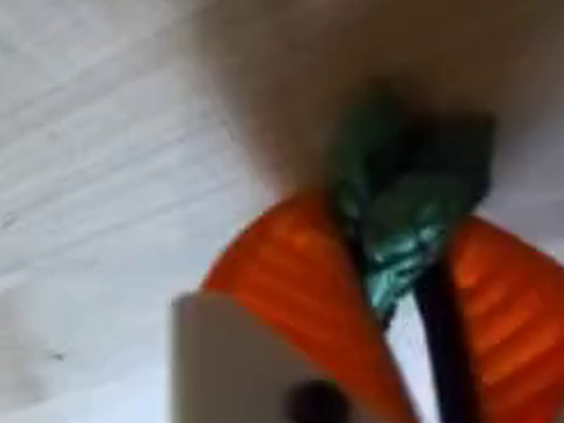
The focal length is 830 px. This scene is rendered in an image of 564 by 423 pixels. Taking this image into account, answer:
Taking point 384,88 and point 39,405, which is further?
point 39,405

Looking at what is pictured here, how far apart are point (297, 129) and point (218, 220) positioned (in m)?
0.032

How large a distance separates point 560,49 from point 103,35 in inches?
3.61

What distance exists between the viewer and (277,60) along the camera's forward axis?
0.176 m

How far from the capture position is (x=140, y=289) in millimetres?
217

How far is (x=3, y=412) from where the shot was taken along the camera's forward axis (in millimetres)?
251

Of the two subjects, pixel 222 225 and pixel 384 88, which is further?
pixel 222 225

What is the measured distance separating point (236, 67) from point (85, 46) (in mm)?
32

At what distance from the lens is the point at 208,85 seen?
180 millimetres

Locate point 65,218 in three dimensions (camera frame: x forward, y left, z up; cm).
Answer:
(20.2, 5.4, -0.2)

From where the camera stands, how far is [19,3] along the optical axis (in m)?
0.168

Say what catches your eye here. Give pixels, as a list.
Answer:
- vegetable [405,190]

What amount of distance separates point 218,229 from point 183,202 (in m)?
0.011

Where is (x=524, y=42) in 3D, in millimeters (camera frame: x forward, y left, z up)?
(174, -47, 33)

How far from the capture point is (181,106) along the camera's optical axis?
183 millimetres

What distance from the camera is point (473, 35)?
173 mm

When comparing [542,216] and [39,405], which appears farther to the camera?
[39,405]

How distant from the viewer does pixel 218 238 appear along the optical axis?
20.5cm
